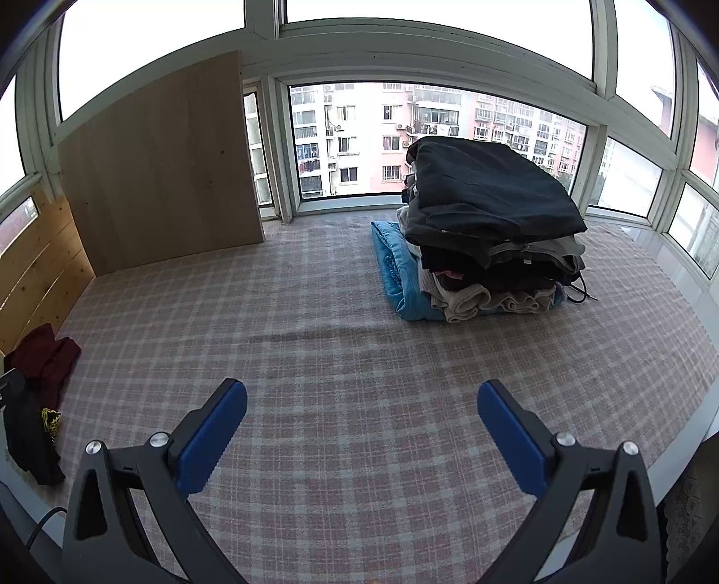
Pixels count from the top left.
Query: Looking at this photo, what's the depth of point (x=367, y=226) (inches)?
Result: About 23.0 in.
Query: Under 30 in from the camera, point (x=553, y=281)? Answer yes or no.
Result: yes
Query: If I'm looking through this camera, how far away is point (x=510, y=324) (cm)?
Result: I'd estimate 37.7 cm.
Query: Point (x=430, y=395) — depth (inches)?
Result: Around 12.1 in.
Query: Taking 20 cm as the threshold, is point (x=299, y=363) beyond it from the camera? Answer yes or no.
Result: yes
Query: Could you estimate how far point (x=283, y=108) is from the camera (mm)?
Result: Maybe 450 mm.
